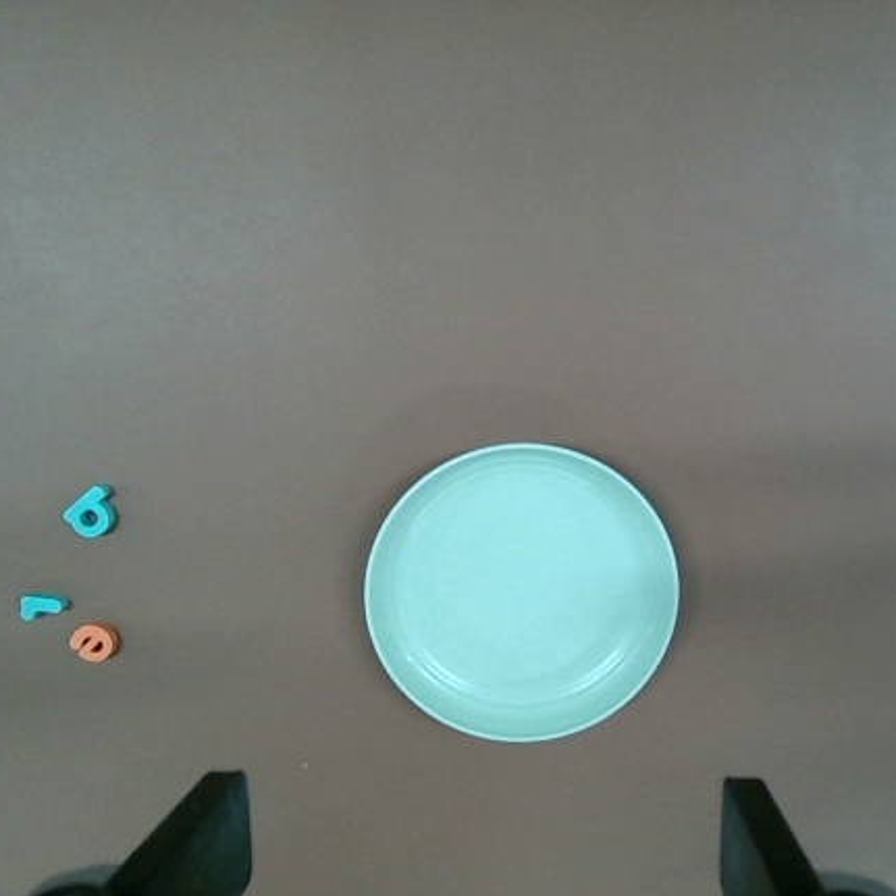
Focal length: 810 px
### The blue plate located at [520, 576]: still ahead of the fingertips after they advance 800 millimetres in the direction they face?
nope

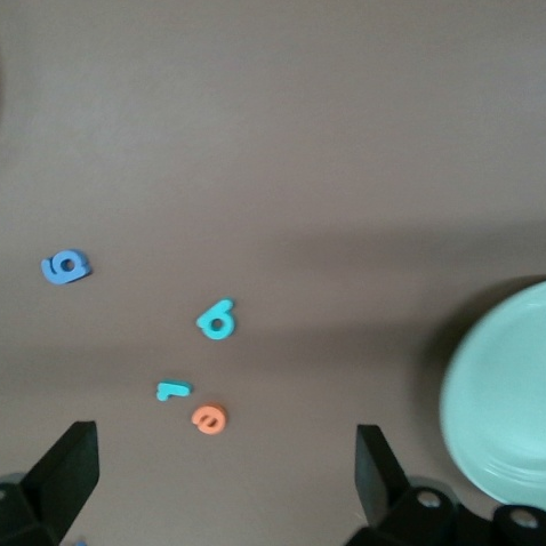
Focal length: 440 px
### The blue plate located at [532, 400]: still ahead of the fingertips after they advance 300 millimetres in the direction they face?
nope

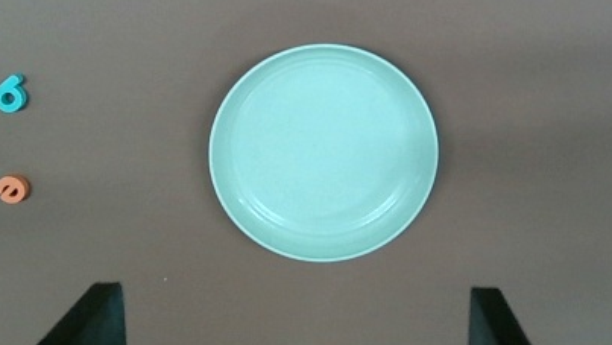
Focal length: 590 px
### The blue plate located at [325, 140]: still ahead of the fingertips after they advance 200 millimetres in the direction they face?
yep

